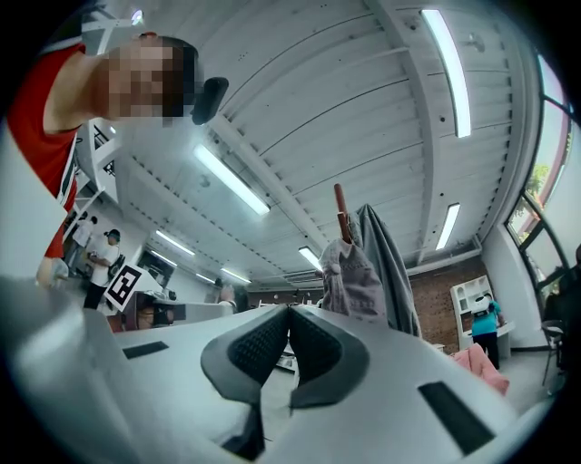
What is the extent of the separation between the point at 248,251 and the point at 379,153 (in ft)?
11.10

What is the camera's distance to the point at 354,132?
1.20 m

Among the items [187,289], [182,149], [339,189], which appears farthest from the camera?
[187,289]

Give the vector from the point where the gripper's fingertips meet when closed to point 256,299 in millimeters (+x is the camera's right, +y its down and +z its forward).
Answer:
(-1296, 2519, 4655)

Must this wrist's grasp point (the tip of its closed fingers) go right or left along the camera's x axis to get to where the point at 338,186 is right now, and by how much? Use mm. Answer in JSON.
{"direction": "right", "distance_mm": 190}

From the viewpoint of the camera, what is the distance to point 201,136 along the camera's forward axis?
1363 mm

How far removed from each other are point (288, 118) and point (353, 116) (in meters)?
0.67

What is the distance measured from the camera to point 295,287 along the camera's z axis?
14.197 feet

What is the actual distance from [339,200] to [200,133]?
194.7 centimetres

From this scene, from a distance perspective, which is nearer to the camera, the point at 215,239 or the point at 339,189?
the point at 339,189

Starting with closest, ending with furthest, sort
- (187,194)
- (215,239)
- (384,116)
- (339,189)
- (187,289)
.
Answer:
(339,189), (384,116), (187,194), (215,239), (187,289)

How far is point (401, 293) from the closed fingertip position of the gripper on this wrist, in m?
0.27

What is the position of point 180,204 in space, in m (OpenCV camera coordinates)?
(-2.277, -0.554, 2.342)

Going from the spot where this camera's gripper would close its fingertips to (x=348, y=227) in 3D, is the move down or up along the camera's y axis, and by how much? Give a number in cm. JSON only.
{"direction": "up", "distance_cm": 6.2}

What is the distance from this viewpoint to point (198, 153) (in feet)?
4.00

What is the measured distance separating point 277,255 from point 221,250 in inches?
65.12

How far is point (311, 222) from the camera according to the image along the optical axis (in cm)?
233.1

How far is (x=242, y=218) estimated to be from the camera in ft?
8.28

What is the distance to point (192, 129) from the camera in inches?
50.31

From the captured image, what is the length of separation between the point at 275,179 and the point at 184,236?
340.2cm

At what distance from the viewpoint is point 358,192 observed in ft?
5.84

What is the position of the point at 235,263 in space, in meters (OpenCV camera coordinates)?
(-1.834, 1.060, 4.283)

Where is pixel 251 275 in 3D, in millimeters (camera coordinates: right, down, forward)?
(-1351, 1544, 4501)

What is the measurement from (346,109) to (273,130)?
2.605ft

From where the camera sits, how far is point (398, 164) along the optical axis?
4.418 ft

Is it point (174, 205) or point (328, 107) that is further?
point (174, 205)

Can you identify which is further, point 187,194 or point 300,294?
point 300,294
